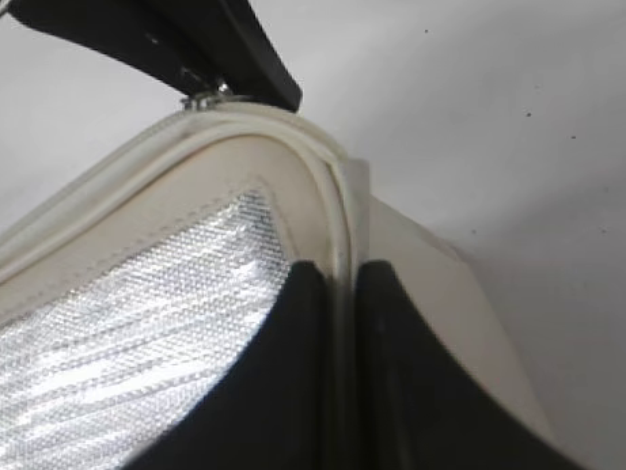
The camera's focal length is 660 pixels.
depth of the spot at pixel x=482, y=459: 6.6 centimeters
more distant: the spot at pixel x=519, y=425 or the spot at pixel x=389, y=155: the spot at pixel x=389, y=155
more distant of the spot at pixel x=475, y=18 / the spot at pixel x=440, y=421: the spot at pixel x=475, y=18
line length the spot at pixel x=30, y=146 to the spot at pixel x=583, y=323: 33.2 centimeters
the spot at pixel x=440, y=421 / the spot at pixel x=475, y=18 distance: 25.0 centimeters
